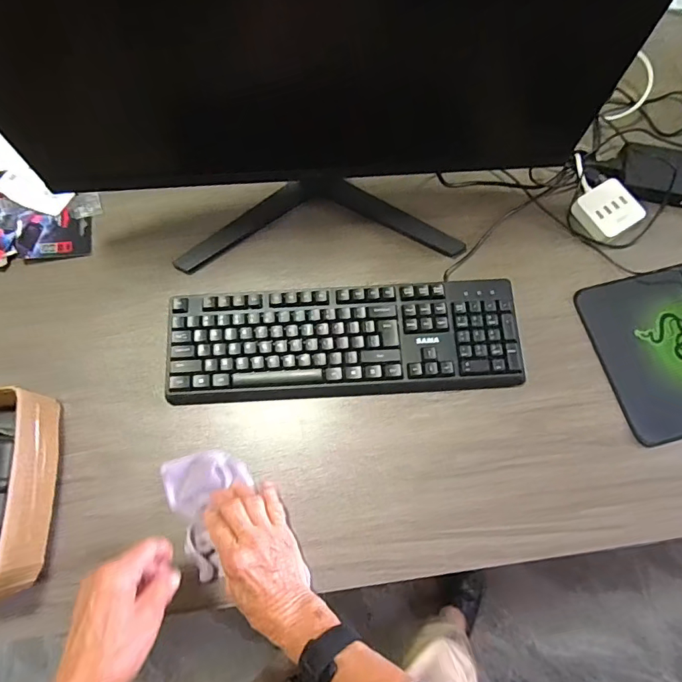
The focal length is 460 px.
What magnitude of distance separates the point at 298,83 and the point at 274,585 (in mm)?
671

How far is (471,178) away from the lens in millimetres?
655

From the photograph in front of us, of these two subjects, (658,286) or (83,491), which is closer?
(83,491)

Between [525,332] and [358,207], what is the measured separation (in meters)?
0.288

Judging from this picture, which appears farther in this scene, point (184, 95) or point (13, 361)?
point (184, 95)

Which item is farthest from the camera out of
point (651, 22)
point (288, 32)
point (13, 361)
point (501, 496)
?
point (288, 32)

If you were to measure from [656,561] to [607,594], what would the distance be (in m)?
0.144

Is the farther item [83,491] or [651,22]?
[83,491]

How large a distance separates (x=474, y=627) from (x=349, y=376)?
2.979ft

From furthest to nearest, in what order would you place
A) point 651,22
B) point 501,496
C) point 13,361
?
point 13,361 > point 501,496 > point 651,22

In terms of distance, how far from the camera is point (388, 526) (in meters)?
0.525

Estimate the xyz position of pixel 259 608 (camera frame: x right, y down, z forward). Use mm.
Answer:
(-78, 255, 439)

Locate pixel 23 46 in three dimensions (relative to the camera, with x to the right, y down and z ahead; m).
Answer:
(-0.365, -0.338, 0.529)

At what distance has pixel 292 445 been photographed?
0.546 metres

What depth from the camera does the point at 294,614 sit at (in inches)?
17.33

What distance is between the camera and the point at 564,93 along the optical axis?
52.6 cm

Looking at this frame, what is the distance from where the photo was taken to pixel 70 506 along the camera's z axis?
52.4 centimetres

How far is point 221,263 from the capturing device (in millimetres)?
635

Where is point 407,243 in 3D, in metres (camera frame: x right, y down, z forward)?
(0.091, -0.134, 0.631)

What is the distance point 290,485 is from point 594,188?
0.567m

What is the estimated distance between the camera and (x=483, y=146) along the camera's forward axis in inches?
24.98

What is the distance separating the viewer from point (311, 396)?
21.98 inches

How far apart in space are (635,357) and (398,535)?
366 millimetres
